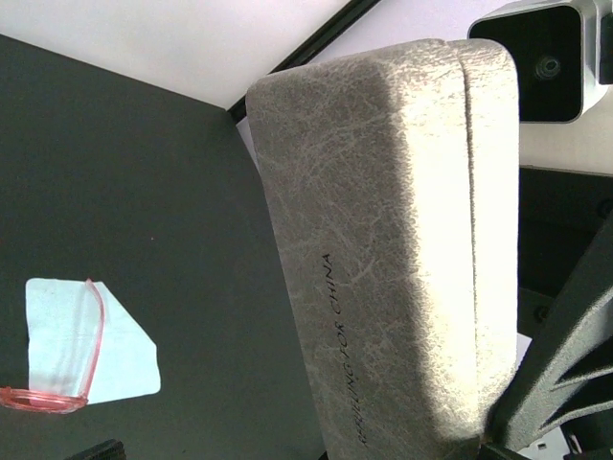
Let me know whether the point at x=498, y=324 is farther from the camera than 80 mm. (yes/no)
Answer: yes
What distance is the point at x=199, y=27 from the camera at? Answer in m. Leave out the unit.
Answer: 0.735
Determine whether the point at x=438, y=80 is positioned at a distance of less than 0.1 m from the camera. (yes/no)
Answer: yes
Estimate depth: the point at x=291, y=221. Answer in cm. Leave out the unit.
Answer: 11.8
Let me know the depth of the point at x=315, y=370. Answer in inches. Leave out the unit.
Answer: 5.4
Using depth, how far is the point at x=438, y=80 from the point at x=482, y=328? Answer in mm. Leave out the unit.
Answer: 60
